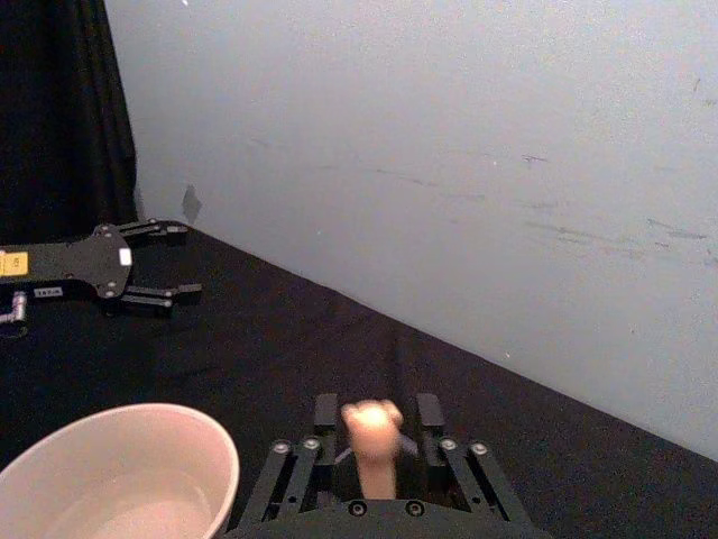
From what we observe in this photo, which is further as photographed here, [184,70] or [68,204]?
[68,204]

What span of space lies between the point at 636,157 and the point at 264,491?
371mm

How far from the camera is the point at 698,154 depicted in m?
0.323

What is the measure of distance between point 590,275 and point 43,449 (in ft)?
1.423

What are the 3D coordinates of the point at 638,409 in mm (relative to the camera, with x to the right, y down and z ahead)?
(259, 128, 401)

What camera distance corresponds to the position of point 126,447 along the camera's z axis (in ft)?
0.964

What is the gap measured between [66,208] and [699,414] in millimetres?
1060

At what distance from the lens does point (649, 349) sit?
0.382m

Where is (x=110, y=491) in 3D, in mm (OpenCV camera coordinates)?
(-163, 147, 290)

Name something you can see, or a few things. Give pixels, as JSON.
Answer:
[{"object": "stirring spoon", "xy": [373, 432]}]

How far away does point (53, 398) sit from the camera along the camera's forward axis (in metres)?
0.400

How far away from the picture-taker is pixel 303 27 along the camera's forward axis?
531mm

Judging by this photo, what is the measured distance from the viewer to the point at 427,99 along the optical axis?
45.2 cm

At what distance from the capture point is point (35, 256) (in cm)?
34.2

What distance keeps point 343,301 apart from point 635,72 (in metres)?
0.395

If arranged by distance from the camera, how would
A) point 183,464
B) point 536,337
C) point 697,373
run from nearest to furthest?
1. point 183,464
2. point 697,373
3. point 536,337

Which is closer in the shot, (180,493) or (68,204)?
(180,493)

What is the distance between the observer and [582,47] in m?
0.351
